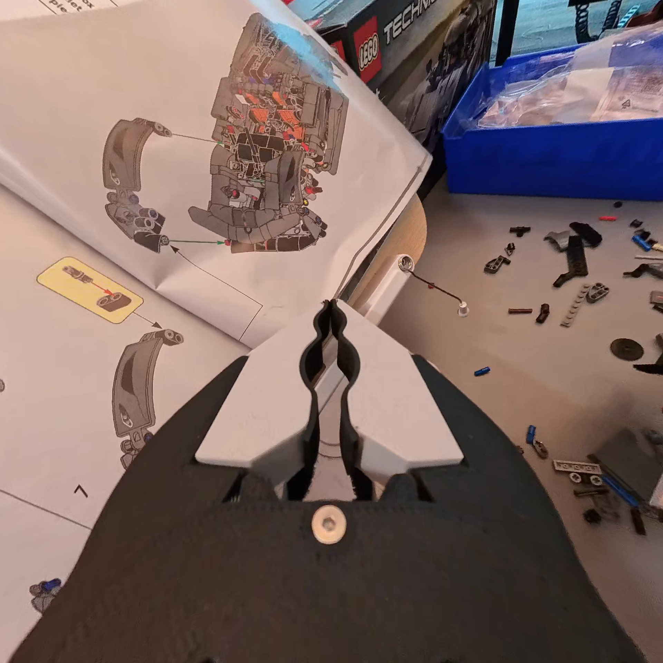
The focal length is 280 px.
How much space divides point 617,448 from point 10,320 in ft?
1.317

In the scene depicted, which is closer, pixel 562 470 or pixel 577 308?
pixel 562 470

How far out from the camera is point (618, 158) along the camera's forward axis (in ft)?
1.081

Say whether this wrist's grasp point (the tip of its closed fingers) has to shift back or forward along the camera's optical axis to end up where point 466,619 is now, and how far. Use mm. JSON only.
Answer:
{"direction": "back", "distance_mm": 112}

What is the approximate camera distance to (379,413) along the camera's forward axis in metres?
0.074

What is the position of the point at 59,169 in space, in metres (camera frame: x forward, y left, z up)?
(0.120, 0.117, 0.070)

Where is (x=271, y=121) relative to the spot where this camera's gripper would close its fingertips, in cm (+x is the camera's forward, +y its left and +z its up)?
(2.1, 3.7, 11.5)

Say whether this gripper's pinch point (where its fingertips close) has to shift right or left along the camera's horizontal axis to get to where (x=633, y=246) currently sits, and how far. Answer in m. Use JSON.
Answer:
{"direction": "right", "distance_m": 0.357}

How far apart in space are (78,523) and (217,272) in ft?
0.388

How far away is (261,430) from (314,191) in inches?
6.06

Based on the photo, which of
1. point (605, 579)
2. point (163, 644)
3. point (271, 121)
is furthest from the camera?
point (605, 579)

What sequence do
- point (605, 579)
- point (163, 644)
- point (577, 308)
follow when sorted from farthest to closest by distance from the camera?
point (577, 308), point (605, 579), point (163, 644)

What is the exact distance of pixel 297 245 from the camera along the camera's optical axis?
0.162 meters

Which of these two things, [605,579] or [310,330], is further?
[605,579]

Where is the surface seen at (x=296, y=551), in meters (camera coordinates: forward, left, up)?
(0.046, 0.006, -0.036)

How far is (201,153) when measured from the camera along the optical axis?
5.83 inches

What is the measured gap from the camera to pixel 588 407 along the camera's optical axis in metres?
0.262

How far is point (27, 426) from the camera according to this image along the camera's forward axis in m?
0.106

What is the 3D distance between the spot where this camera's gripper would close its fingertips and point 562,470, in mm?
258

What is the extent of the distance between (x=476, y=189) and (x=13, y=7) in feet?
1.649

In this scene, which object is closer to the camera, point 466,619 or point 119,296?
point 466,619

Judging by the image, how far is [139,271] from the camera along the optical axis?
0.130 meters

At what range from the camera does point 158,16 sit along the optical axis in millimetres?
156

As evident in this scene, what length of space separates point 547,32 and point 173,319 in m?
3.485

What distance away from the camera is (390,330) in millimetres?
370

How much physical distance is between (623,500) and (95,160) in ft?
1.354

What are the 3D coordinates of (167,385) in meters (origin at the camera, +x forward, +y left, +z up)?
(0.119, 0.070, -0.023)
